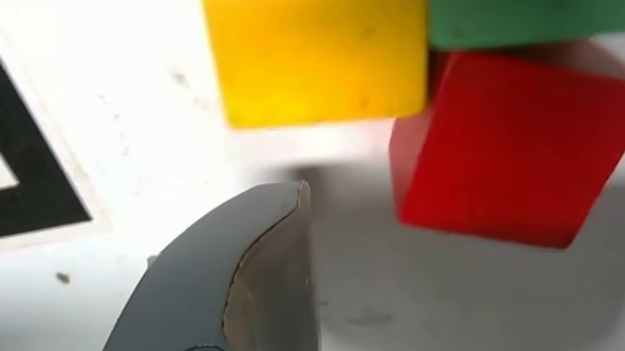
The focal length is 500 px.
### Does the red cube located at (518, 144) measure wider than 20 mm across? Answer in JSON.
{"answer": true}

### Give me the depth of the yellow cube located at (315, 17). Answer in mm. A rough figure will do. Answer in JSON.
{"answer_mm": 88}

